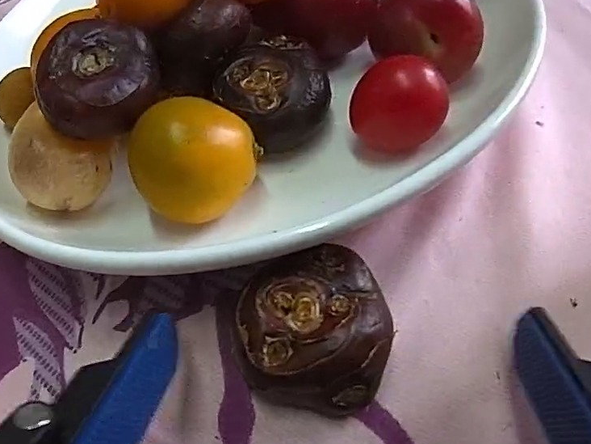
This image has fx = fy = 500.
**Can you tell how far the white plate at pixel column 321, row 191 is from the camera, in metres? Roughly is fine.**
0.16 metres

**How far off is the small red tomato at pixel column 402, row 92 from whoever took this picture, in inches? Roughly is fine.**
6 inches

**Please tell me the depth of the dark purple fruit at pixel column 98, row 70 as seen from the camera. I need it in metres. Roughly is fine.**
0.13 metres

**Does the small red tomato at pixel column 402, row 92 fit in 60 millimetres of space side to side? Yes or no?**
yes

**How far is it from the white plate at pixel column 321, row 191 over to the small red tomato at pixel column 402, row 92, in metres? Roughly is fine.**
0.04 metres

